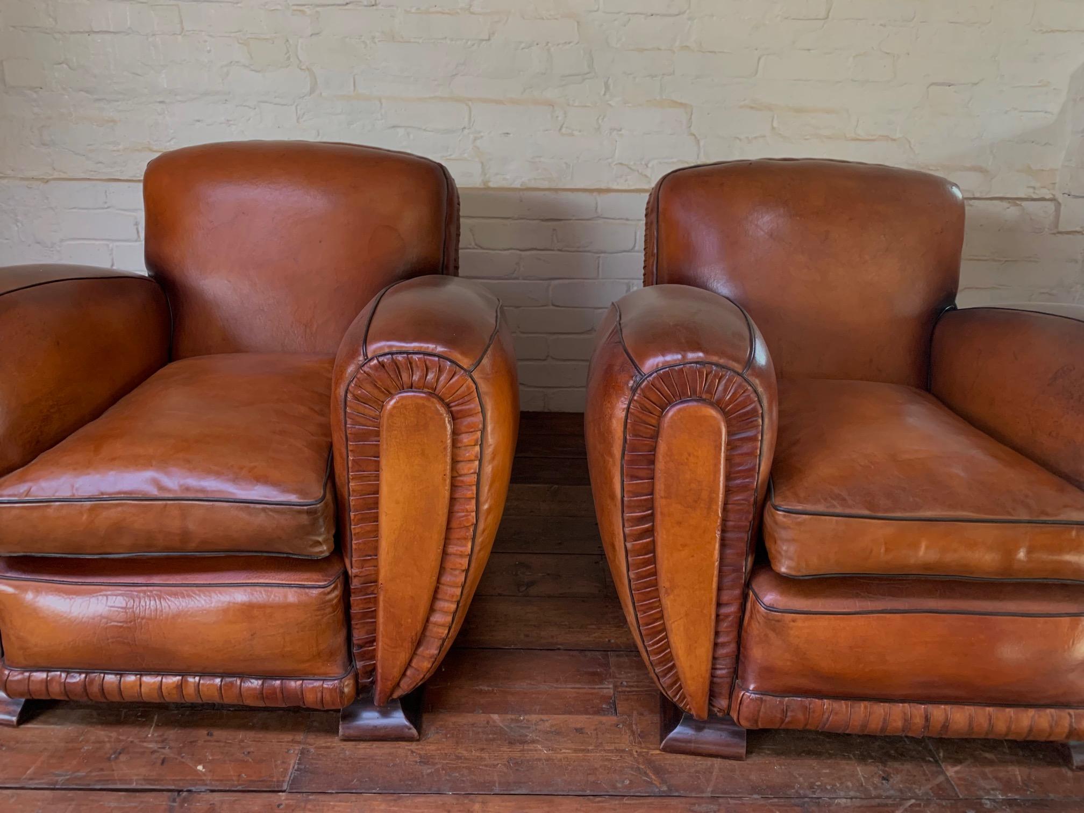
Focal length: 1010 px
Query: wondering how long the chair back cushion @ (817,257) is
A) 1.7 feet B) 2.8 feet
Result: A)
Query: width of the arm front roll @ (680,477)?
A) 0.7 feet B) 0.4 feet
Result: A)
Query: Which object lies further away from the lens, the wooden chair foot @ (700,734) or the chair back cushion @ (817,257)?
A) the chair back cushion B) the wooden chair foot
Result: A)
Query: Please report the distance between the lens and the arm front roll @ (680,477).
A) 3.9 feet B) 6.9 feet
Result: A)
